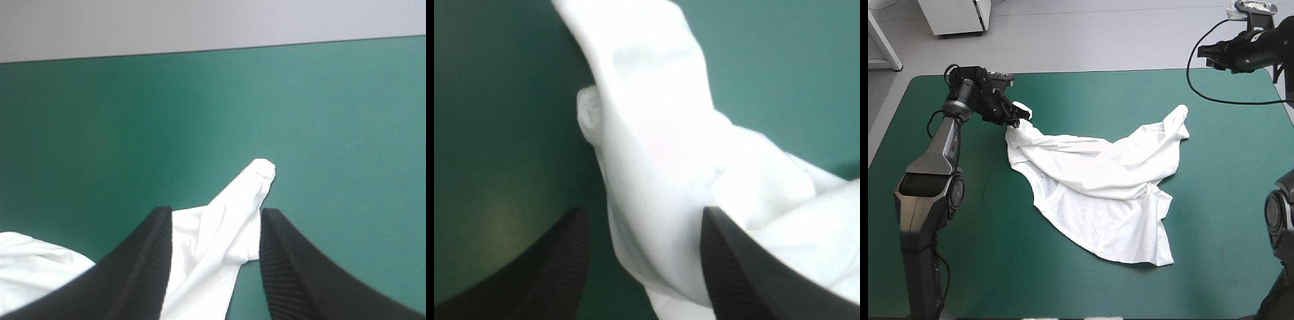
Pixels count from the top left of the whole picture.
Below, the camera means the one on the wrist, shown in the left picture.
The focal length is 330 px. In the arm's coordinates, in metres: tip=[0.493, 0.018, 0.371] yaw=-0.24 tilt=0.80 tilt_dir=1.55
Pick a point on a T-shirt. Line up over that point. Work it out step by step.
T-shirt: at (249, 182)
Where the gripper would land: (265, 270)
Offset right in the image ≈ -0.013 m
Offset up in the image ≈ 0.101 m
Image right, in the arm's axes = (cos(yaw), sin(yaw)) = (cos(-0.24), sin(-0.24)) = (0.971, -0.238)
Image up, in the arm's axes = (-sin(yaw), cos(yaw)) = (0.238, 0.971)
Move = offset right × image right + offset up × image up = -0.013 × (0.971, -0.238) + 0.101 × (0.238, 0.971) = (0.011, 0.101) m
Goal = tip + move = (0.493, 0.018) + (0.011, 0.101) = (0.504, 0.119) m
Distance to move = √(0.011² + 0.101²) = 0.102 m
Lined up to begin with (within 0.02 m)? 0.102 ≥ 0.02, so no
